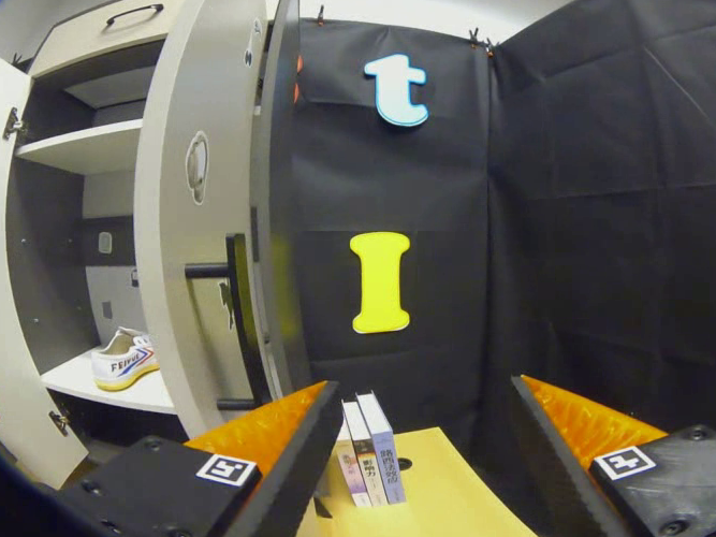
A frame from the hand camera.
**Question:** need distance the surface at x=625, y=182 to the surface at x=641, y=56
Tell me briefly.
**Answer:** They're about 0.318 m apart.

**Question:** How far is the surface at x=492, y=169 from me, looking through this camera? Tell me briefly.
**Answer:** 0.912 m, roughly.

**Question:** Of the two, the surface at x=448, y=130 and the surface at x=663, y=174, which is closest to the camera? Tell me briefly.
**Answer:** The surface at x=663, y=174 is the nearer one.

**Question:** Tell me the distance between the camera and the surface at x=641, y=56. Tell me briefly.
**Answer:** That's 0.364 m.

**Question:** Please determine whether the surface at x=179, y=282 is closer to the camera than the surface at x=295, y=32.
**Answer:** yes

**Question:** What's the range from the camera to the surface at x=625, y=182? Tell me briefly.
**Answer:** About 0.491 m.

